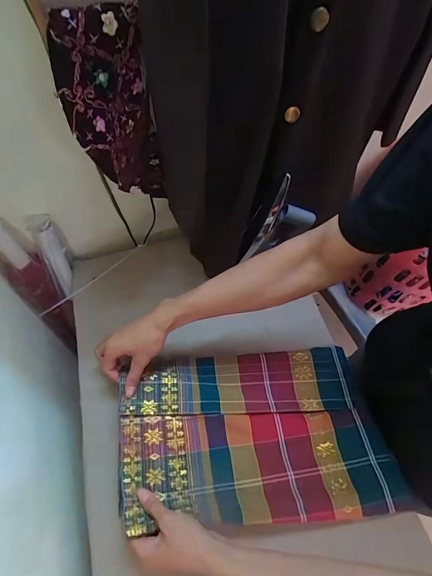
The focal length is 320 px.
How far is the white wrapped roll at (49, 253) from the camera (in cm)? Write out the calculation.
Edge pixels: (30, 215), (71, 292)
True size ~ 17.7 cm
Size in pixels = sqrt((71 - 30)**2 + (292 - 215)**2) = 87 px
Depth = focal length * true size / size in pixels = 320 * 17.7 / 87 = 65.1 cm
